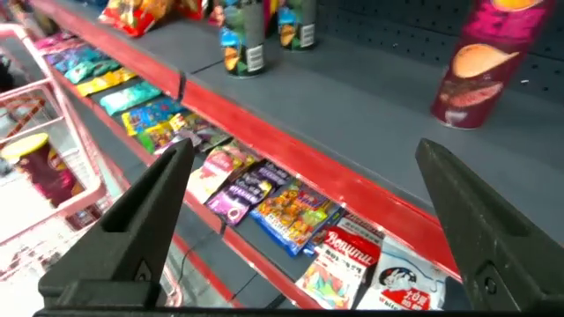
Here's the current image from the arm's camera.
> Which sits closer to the camera, point (477,268) or the matching maroon can @ (480,61), in this frame?
Point (477,268)
> Give the pixel coordinates of any grey shelf board.
(353,114)
